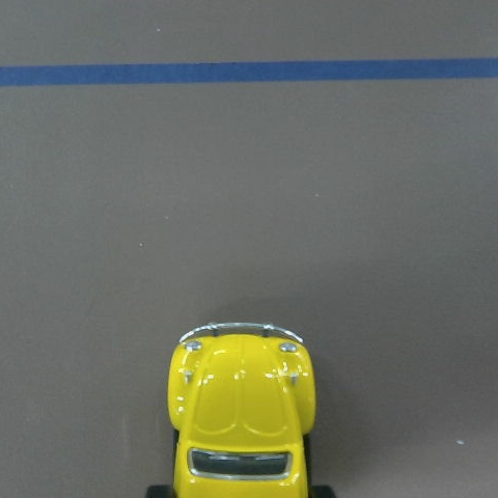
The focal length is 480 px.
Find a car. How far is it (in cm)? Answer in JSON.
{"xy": [240, 414], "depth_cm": 13.3}
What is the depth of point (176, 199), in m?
0.20
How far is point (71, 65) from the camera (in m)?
0.22
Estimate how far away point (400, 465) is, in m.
0.17
